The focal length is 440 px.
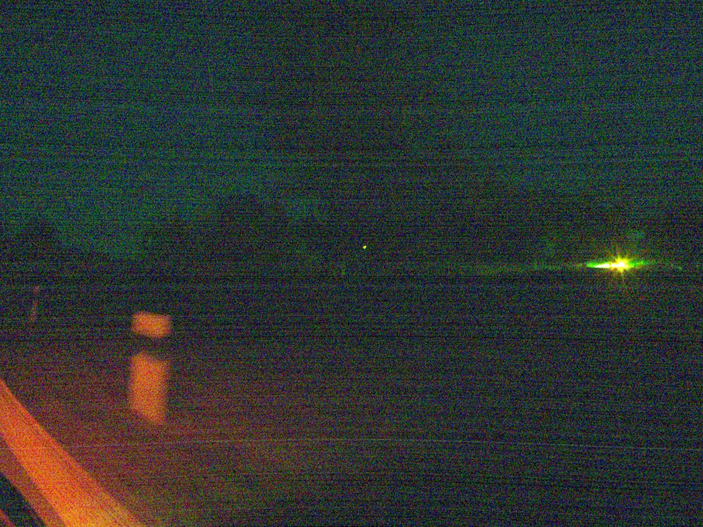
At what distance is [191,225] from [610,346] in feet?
36.2

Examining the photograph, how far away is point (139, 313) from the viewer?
19.3m

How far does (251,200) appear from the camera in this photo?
5424 centimetres

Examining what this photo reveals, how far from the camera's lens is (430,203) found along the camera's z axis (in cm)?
1131

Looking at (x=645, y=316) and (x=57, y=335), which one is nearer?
(x=57, y=335)

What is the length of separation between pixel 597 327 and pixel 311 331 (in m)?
9.17

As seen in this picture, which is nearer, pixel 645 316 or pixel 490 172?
pixel 490 172

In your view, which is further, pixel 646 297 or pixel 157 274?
pixel 157 274

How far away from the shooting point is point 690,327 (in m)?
13.8

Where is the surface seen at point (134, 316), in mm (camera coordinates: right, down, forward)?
(-8799, 2101, 17572)

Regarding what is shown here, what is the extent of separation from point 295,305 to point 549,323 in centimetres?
907

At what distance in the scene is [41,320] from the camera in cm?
1299

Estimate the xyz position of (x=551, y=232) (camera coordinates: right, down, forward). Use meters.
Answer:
(33.11, -4.89, 73.19)

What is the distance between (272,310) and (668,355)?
968cm

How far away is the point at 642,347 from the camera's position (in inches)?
405

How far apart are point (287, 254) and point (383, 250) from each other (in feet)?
10.1

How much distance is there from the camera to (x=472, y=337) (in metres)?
12.3

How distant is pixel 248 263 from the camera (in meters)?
12.6

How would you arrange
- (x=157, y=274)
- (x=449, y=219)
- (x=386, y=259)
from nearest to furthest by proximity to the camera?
(x=449, y=219) → (x=386, y=259) → (x=157, y=274)

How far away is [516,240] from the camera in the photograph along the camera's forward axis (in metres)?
74.9

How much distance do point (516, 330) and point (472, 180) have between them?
15.7ft

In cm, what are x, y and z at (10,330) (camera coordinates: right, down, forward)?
(-846, 161, 1072)

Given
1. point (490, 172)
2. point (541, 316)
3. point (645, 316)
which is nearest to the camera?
point (490, 172)
